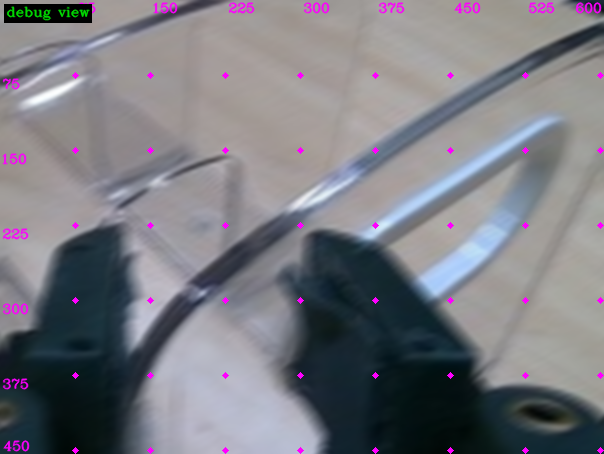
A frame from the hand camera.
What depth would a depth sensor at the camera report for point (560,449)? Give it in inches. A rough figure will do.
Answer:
3in
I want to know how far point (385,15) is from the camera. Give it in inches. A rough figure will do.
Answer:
18in
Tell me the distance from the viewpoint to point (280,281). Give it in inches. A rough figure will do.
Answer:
4in
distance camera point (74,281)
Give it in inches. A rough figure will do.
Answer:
3in
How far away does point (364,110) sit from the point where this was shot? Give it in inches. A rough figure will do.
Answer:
15in
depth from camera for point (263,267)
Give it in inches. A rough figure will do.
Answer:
4in
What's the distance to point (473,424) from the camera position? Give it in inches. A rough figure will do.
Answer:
3in
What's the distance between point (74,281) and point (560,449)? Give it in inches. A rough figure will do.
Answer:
2in
